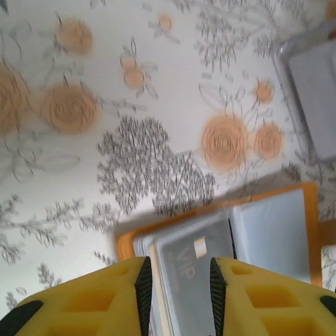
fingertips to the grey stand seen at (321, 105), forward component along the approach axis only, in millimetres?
about 144 millimetres
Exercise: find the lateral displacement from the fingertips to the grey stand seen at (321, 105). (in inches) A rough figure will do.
right: 4 inches
